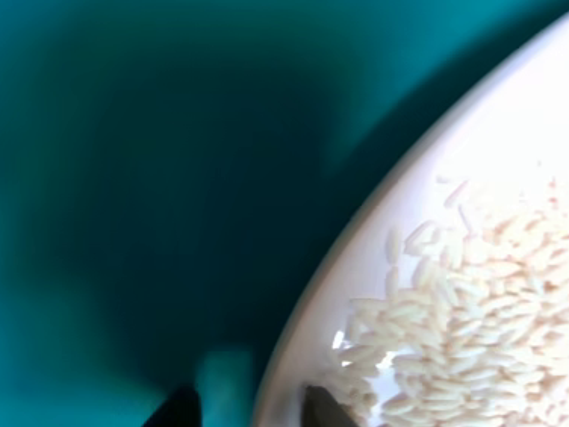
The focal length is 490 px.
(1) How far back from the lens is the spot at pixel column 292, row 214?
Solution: 3.5 in.
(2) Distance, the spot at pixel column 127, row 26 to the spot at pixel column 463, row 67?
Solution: 2.2 in.
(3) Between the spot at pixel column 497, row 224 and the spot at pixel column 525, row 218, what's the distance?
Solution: 0.2 in.
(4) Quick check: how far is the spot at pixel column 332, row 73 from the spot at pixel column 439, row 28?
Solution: 0.7 in.
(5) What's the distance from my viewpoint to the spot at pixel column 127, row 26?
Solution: 3.1 in.
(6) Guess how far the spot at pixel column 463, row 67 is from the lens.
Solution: 3.4 in.
